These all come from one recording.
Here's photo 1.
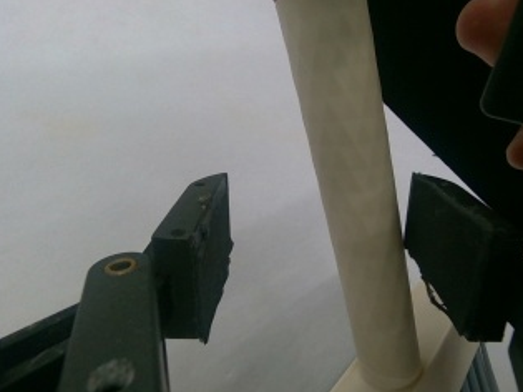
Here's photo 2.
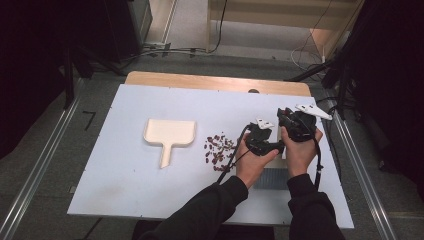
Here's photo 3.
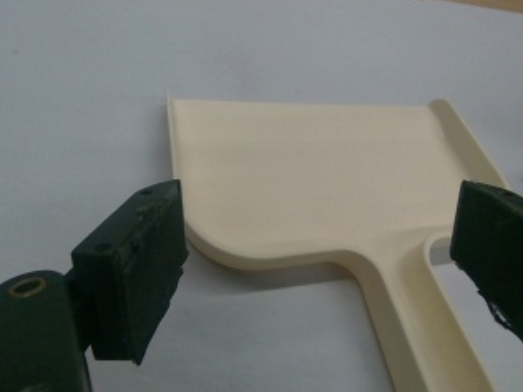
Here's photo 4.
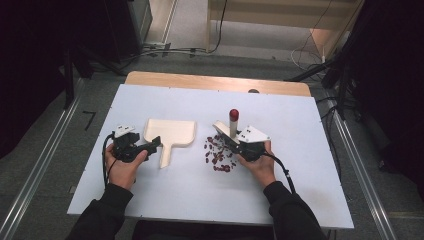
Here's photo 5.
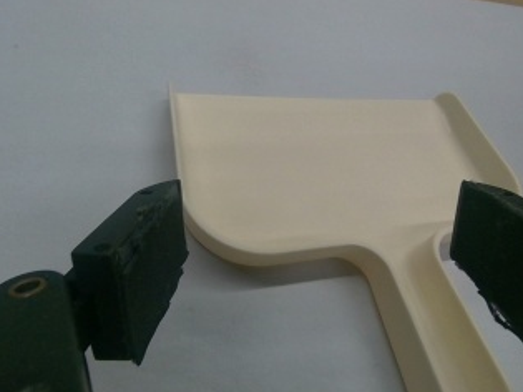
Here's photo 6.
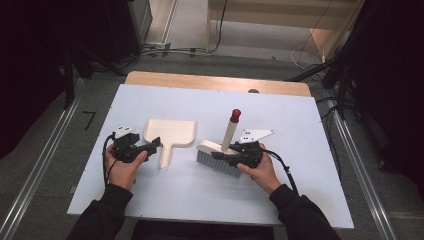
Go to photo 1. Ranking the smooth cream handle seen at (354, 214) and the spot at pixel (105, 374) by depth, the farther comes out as the smooth cream handle seen at (354, 214).
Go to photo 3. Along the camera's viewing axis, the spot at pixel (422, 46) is 29.9 centimeters out.
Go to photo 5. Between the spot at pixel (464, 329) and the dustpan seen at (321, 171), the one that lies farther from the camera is the dustpan seen at (321, 171).
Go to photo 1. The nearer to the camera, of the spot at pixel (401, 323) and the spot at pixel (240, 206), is the spot at pixel (401, 323).
